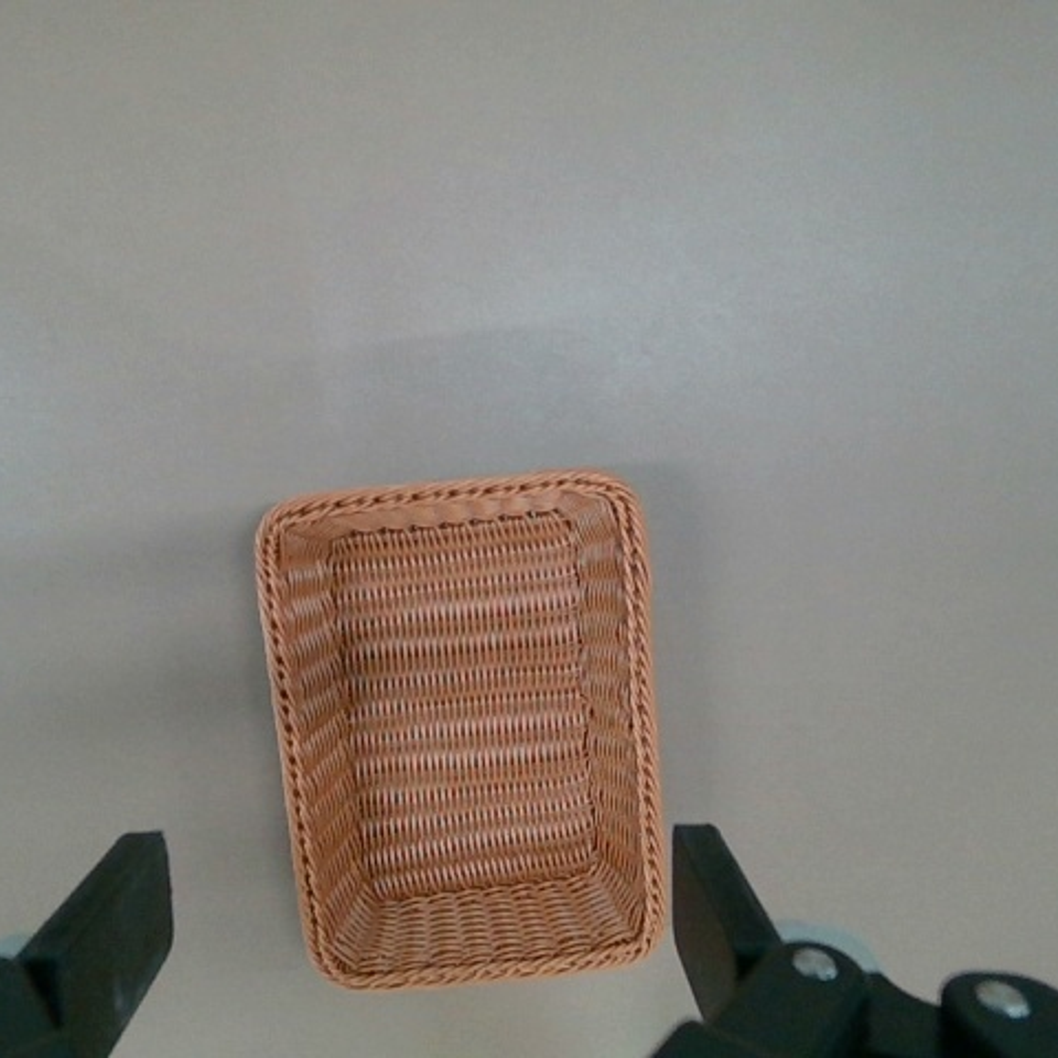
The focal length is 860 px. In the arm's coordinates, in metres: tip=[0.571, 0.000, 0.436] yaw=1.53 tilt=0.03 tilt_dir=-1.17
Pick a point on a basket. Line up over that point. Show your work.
Basket: pixel (457, 627)
Going straight down, the gripper lands at: (474, 539)
Error right in the image ≈ -0.013 m
Error up in the image ≈ -0.061 m
Image right, in the arm's axes = (cos(yaw), sin(yaw)) = (cos(1.53), sin(1.53)) = (0.041, 0.999)
Image up, in the arm's axes = (-sin(yaw), cos(yaw)) = (-0.999, 0.041)
Move = error right × image right + error up × image up = -0.013 × (0.041, 0.999) + (-0.061) × (-0.999, 0.041) = (0.060, -0.015) m
Goal = tip + move = (0.571, 0.000) + (0.060, -0.015) = (0.631, -0.015) m
Distance to move = √(0.060² + (-0.015)²) = 0.062 m
Lined up before moving (within 0.02 m)? 0.062 ≥ 0.02, so no
